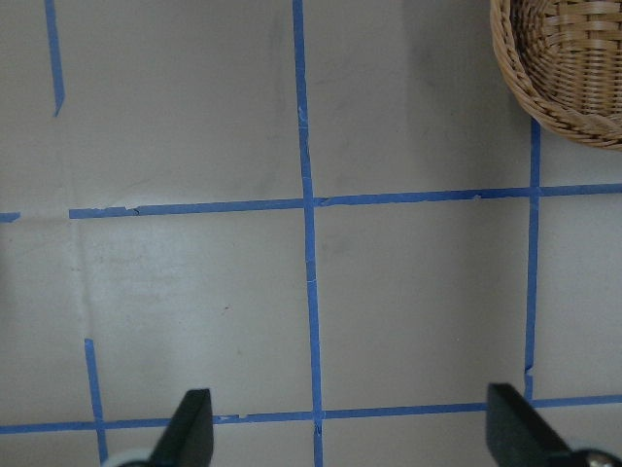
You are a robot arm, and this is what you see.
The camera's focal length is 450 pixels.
* **the spot at [470, 425] depth from viewpoint:** 51.1 centimeters
* **3D dist the spot at [233, 420] to the spot at [430, 228]:** 30.5 centimeters
* **distance from camera to the spot at [233, 420]:** 50.5 centimeters
* **camera-to-spot at [469, 154] distance:** 46.4 centimeters
* **the spot at [205, 301] → the spot at [470, 425] length:** 33.1 centimeters
